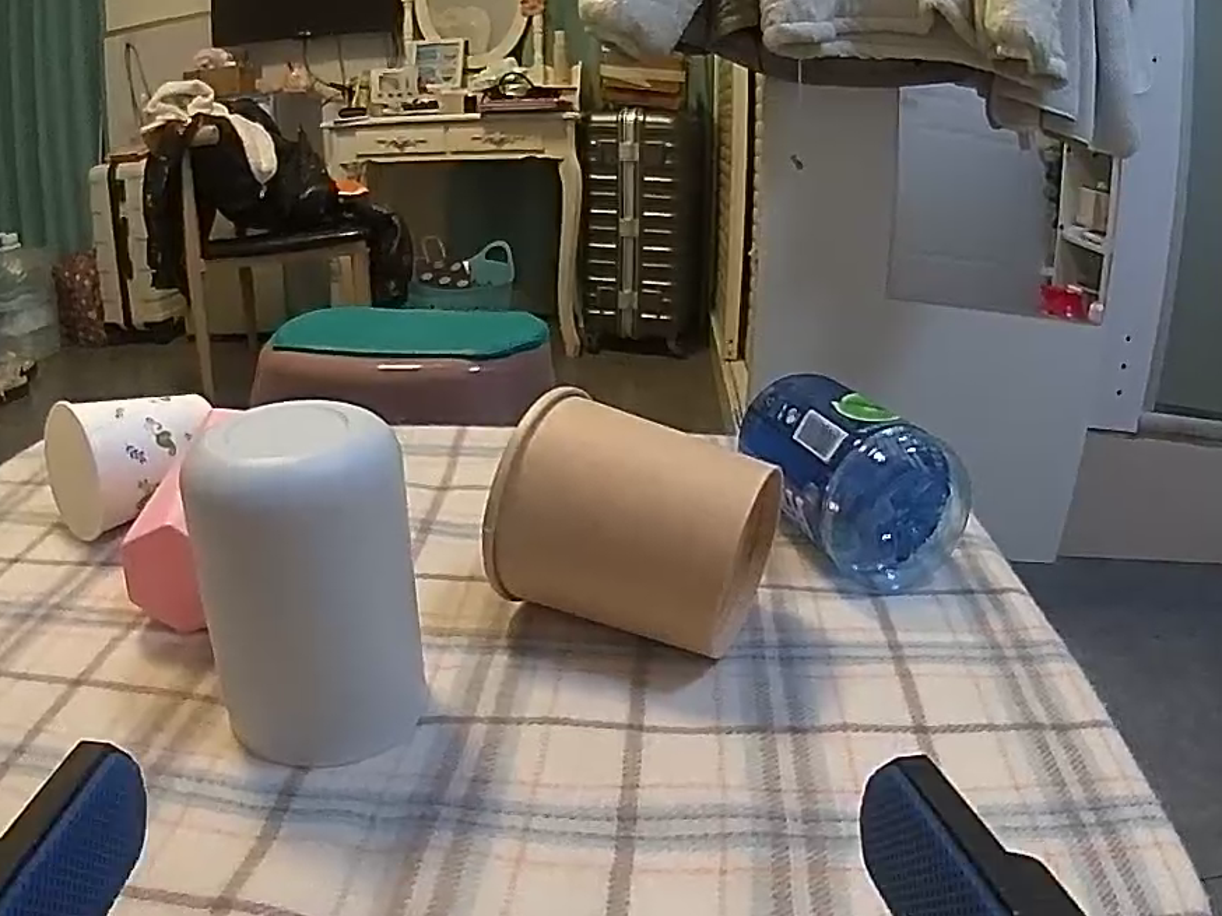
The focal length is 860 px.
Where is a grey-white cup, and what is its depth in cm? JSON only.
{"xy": [308, 599], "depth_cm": 24.2}
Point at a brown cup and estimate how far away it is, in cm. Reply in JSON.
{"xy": [631, 533], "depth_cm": 28.7}
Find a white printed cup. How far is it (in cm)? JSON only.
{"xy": [120, 459], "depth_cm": 38.6}
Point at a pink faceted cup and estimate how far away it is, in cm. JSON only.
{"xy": [165, 562], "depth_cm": 31.5}
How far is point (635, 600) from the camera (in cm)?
29.3
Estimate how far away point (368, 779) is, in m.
0.257
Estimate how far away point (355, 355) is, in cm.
87.2
